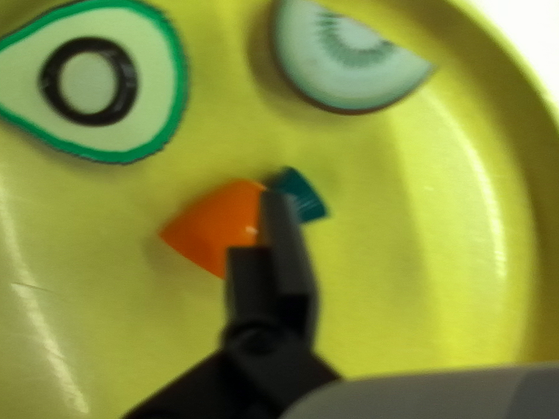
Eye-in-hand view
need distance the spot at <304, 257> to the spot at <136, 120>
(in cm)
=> ~9.3 centimetres.
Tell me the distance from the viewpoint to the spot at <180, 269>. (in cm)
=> ~23.7 centimetres.
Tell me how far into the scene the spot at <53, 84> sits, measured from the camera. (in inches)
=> ~7.5 inches.
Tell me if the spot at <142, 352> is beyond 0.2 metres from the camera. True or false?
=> True.
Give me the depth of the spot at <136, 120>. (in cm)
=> ~19.7 centimetres.
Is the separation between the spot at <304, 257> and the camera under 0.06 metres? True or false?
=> False.
